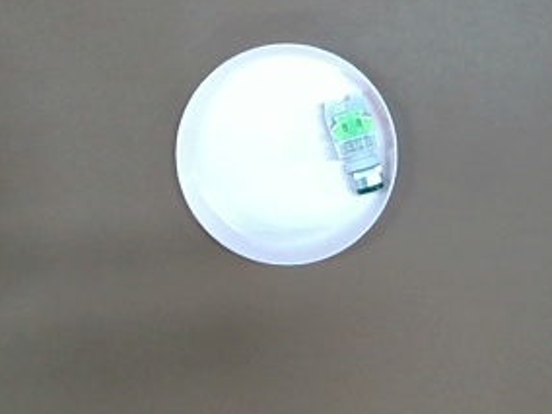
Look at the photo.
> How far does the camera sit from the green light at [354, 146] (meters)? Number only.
0.613
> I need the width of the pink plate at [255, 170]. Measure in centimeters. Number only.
18.5
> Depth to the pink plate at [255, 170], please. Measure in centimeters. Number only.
63.2
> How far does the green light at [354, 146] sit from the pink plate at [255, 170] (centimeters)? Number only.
8.6
